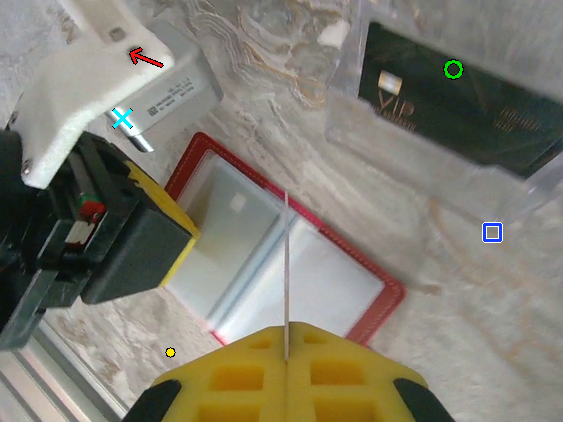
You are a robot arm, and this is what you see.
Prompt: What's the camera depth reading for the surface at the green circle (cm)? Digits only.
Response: 13.2

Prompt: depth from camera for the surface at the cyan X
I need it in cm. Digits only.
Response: 12.7

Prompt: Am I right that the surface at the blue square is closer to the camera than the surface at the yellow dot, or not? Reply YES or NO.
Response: YES

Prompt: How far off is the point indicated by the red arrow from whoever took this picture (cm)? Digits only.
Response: 11.8

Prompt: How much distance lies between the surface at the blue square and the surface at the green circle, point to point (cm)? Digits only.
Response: 8.7

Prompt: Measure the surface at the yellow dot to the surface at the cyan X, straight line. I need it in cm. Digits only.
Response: 17.5

